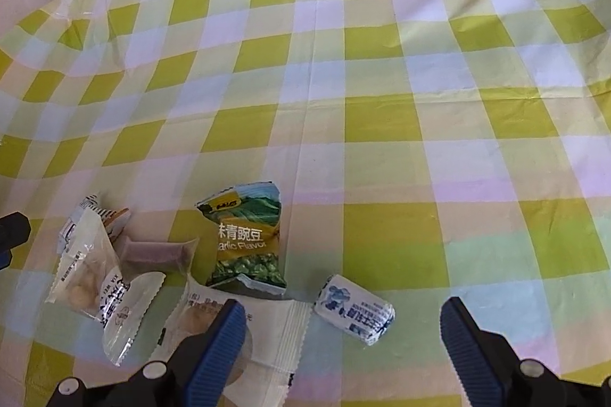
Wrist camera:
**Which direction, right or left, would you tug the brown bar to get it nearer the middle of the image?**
Right

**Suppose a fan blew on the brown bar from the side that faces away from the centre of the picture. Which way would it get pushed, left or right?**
Right

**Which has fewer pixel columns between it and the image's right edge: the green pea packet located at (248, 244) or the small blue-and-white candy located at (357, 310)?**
The small blue-and-white candy

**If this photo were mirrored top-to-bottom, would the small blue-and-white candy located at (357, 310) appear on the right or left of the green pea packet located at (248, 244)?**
Right

